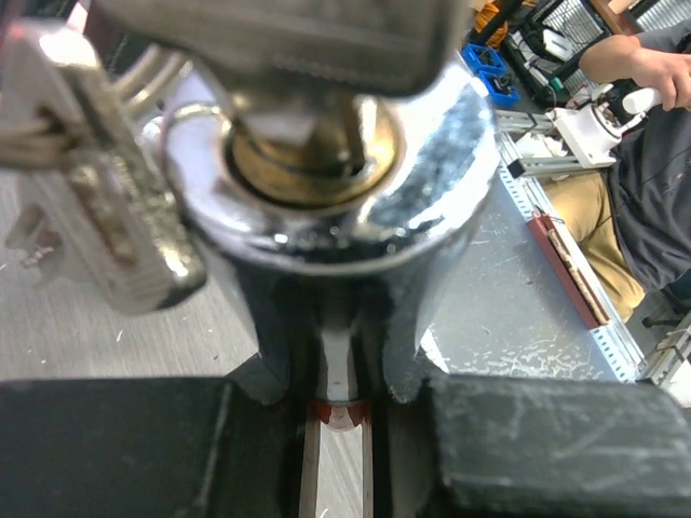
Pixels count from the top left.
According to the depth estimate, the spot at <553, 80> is 3.53 metres from the camera.
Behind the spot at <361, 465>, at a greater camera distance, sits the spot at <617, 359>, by 0.30 metres.
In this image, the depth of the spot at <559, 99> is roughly 3.52 metres.
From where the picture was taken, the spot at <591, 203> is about 0.97 metres away.
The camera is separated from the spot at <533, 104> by 3.40 metres.
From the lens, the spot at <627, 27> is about 2.47 metres away.
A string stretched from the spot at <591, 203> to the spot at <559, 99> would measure 3.08 metres.
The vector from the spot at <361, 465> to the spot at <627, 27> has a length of 3.09 metres.
